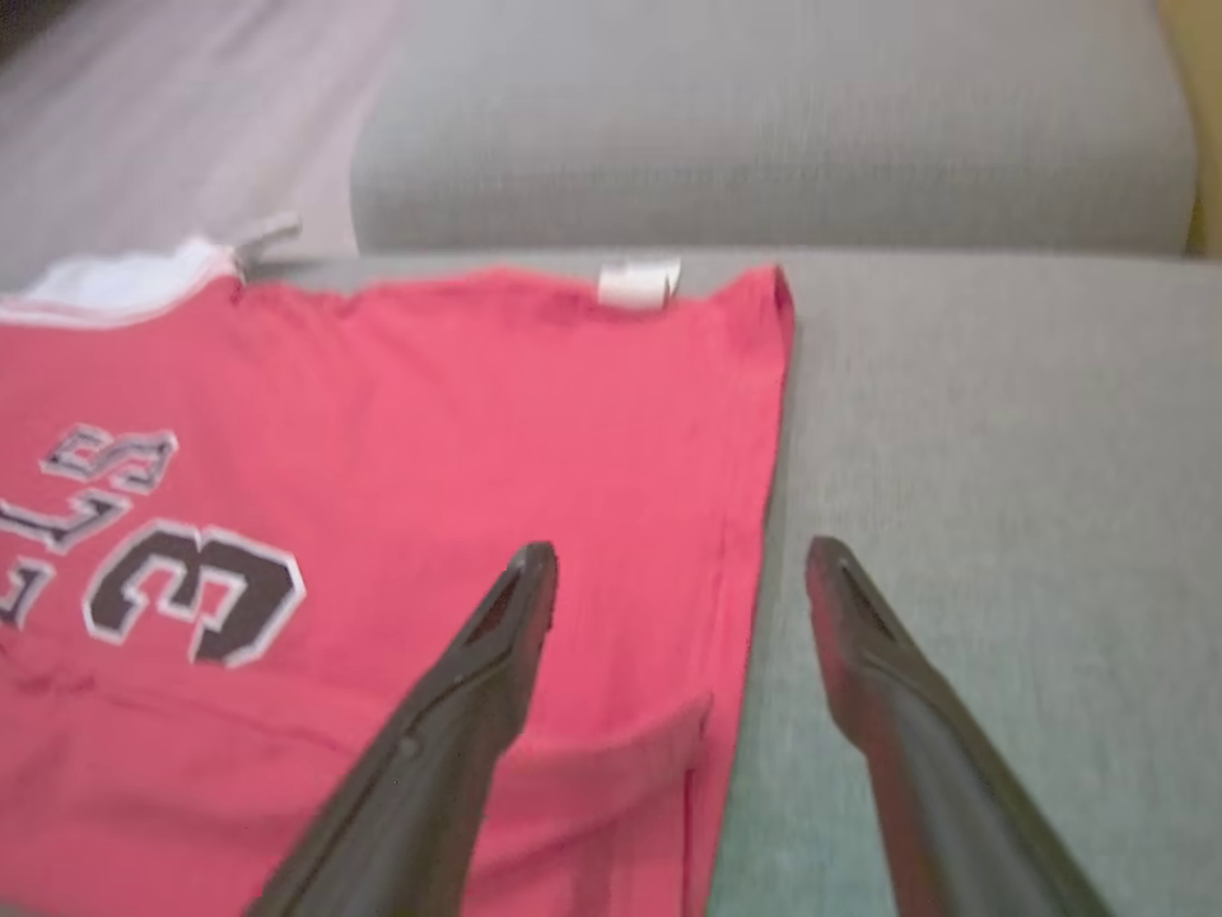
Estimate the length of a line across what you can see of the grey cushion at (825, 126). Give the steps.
Physical size ≈ 50.8 cm
Edges: (367, 126), (1189, 126)
Size in pixels = 1189 − 367 = 822 px
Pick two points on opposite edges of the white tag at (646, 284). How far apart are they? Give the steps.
Physical size ≈ 3.1 cm
Edges: (598, 284), (677, 284)
Size in pixels = 677 − 598 = 79 px
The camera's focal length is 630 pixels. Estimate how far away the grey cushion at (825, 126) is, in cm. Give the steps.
Depth = focal length × physical size ÷ size in pixels = 630 × 50.8 ÷ 822 = 38.9 cm
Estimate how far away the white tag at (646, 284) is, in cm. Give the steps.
Depth = focal length × physical size ÷ size in pixels = 630 × 3.1 ÷ 79 = 24.7 cm
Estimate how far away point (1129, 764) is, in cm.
15.1
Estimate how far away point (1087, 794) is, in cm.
14.9
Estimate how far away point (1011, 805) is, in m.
0.064
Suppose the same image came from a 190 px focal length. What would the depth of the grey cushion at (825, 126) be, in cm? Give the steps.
Depth = focal length × physical size ÷ size in pixels = 190 × 50.8 ÷ 822 = 11.7 cm
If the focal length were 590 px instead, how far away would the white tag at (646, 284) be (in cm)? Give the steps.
Depth = focal length × physical size ÷ size in pixels = 590 × 3.1 ÷ 79 = 23.2 cm
